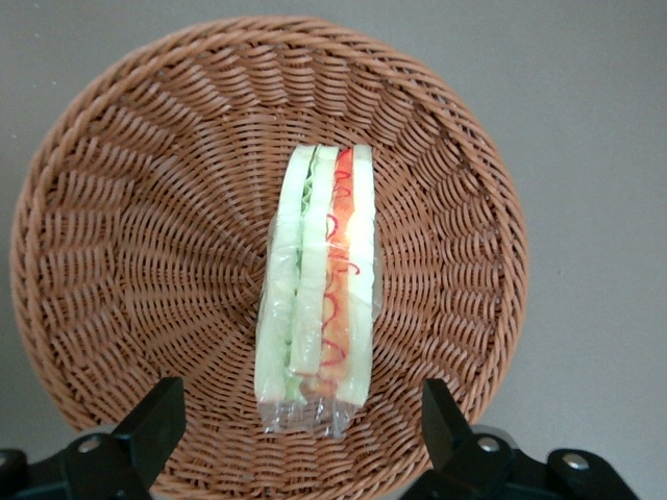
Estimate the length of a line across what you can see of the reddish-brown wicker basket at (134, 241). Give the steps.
Actual size ≈ 29.0 cm
Edge pixels: (9, 258), (527, 258)
Size in pixels = 527 − 9 = 518 px
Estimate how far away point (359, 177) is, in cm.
21.8
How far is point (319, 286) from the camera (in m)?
0.18
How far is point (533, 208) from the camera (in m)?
0.29
